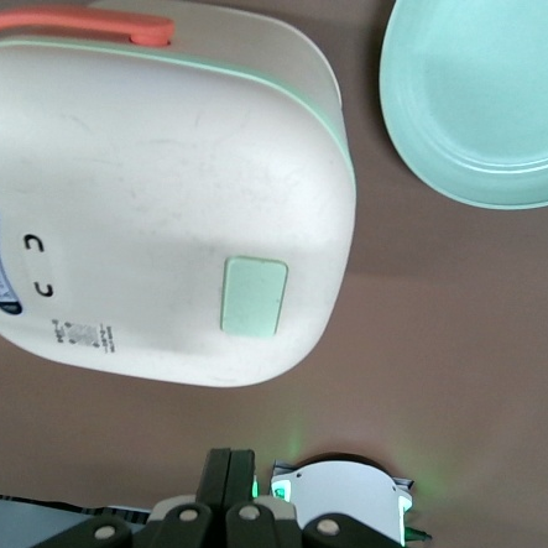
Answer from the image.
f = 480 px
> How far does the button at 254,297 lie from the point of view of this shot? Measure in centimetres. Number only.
20.5
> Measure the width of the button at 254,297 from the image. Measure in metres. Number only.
0.025
